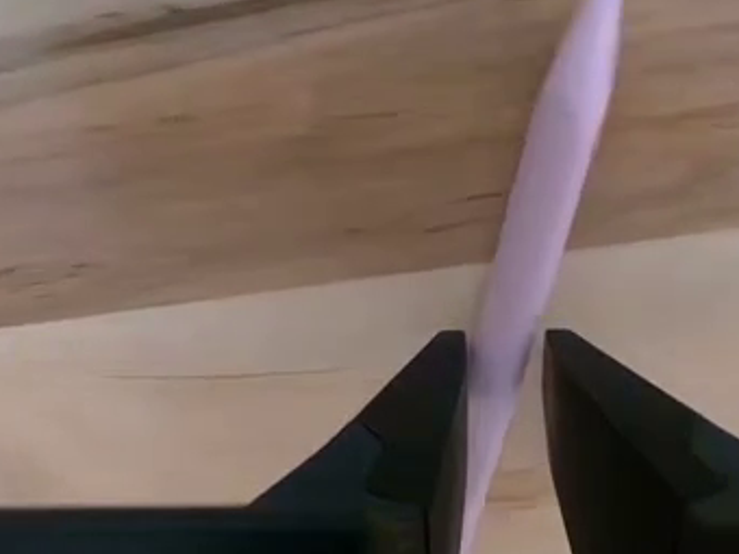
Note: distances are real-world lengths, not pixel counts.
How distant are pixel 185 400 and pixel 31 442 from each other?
29 mm

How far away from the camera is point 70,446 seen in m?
0.129

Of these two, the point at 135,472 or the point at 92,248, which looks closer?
the point at 92,248

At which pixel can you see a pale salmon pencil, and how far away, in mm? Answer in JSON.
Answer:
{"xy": [553, 153], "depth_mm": 94}

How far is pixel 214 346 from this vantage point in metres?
0.117

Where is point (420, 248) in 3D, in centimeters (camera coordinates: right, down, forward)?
(0.8, -0.4, 10.6)

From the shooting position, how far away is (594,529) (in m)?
0.081

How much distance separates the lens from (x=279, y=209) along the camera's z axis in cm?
10.3

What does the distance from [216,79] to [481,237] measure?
1.70 inches

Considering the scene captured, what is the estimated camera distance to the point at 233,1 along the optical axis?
88 mm

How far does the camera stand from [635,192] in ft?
0.324

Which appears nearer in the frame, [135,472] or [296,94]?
[296,94]

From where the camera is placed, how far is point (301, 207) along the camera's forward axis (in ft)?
0.337

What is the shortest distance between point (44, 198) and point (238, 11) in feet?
0.130

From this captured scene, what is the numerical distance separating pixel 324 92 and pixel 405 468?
0.169 feet

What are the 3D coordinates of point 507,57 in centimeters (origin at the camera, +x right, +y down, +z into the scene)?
(1.8, -2.9, 8.9)

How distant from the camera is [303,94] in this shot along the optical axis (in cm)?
9.4

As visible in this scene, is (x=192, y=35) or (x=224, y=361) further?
(x=224, y=361)
